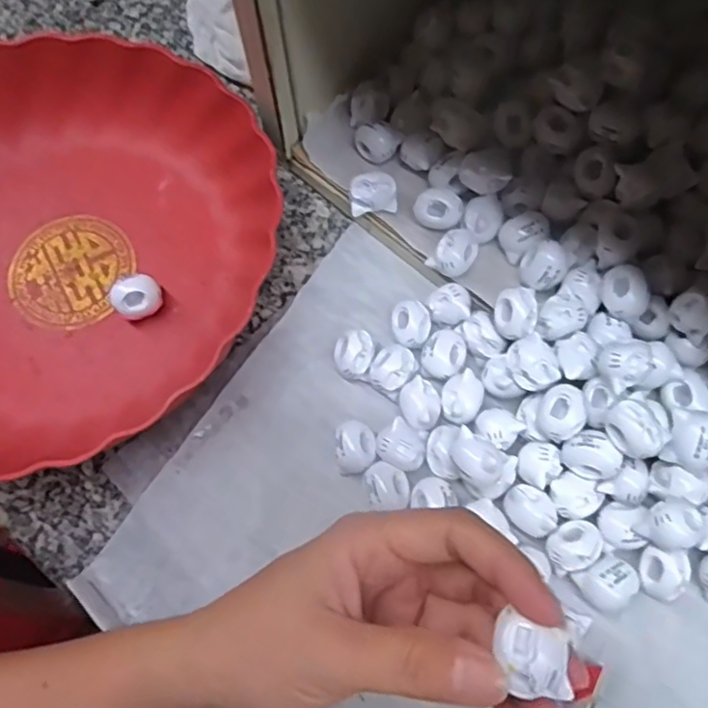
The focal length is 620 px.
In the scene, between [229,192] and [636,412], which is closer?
[636,412]

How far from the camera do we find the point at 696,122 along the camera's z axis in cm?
32.0

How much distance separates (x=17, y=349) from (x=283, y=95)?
0.200 m

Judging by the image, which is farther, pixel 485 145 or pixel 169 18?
pixel 169 18

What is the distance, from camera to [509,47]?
0.347m

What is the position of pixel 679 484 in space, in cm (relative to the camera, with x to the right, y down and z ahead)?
(14.8, 5.9, 28.1)

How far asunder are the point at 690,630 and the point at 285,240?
0.282 metres

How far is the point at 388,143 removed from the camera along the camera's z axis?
34.2cm

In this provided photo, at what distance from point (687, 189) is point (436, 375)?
6.39 inches

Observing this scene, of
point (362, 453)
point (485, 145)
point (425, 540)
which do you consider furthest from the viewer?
point (485, 145)

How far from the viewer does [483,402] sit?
1.011 feet

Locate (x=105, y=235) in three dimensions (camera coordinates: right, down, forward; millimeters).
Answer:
(-145, -69, 361)

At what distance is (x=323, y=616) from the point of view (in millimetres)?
186

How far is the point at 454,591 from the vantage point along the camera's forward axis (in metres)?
0.211

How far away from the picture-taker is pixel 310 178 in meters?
0.370

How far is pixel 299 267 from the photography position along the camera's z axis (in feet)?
1.162

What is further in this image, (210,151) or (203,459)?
(210,151)

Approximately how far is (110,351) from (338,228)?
0.145 m

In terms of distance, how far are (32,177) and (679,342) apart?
37.7 cm

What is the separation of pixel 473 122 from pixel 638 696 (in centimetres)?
28.6

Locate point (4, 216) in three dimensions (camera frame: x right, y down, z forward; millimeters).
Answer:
(-209, -82, 371)

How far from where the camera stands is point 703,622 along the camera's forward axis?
11.09 inches

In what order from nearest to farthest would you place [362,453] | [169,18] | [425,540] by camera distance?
1. [425,540]
2. [362,453]
3. [169,18]
